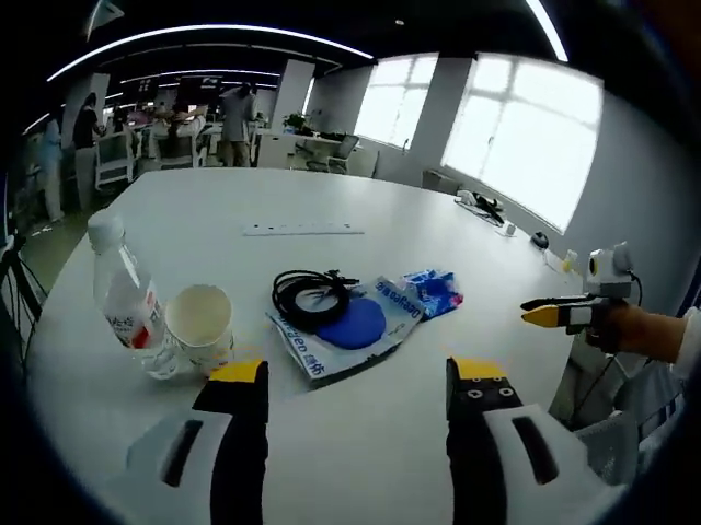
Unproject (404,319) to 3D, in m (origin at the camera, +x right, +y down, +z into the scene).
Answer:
(0.070, 0.087, 0.330)

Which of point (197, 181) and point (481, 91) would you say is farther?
point (481, 91)

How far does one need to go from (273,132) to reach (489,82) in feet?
9.688

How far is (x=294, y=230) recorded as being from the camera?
499 mm

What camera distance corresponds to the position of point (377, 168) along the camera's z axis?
375.7cm

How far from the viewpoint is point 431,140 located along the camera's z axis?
278.7 cm

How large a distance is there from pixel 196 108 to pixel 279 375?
92.54 inches

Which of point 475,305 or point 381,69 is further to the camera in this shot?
point 381,69

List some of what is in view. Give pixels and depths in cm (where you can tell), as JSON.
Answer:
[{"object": "white table", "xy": [360, 196], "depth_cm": 85.7}, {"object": "white power strip", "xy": [303, 230], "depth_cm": 50.8}, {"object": "paper cup", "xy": [203, 326], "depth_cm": 18.1}, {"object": "blue tissue pack", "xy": [435, 291], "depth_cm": 41.5}, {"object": "black cable coil", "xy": [311, 294]}, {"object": "blue disc", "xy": [353, 325], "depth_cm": 29.7}]

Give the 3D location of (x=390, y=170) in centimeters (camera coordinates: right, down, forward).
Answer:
(53.3, -146.8, 352.1)

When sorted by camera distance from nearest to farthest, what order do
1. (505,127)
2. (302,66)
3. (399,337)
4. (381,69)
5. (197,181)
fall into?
(399,337)
(197,181)
(505,127)
(381,69)
(302,66)

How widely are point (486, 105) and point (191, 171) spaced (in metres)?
2.981

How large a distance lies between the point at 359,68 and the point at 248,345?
18.869ft

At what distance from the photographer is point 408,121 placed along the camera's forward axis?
3149mm

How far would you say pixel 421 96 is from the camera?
2.839 m

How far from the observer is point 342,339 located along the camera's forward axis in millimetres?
273

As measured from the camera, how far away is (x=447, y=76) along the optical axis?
7.508 ft

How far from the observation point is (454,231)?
0.820 meters
